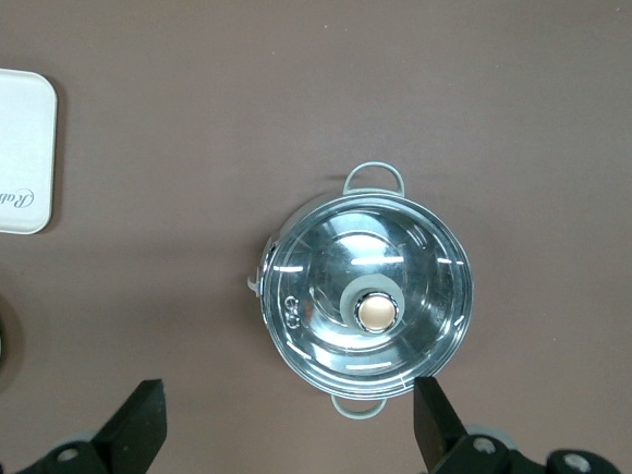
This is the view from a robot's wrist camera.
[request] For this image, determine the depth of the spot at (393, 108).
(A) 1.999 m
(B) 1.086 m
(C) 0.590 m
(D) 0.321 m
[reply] C
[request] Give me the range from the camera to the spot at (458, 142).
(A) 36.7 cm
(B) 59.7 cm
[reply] B
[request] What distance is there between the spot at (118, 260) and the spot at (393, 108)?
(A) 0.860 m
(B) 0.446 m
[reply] B
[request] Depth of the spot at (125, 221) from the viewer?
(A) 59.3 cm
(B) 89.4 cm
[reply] A
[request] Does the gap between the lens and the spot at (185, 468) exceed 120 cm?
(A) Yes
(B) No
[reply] B
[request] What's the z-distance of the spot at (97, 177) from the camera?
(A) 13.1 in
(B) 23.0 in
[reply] B
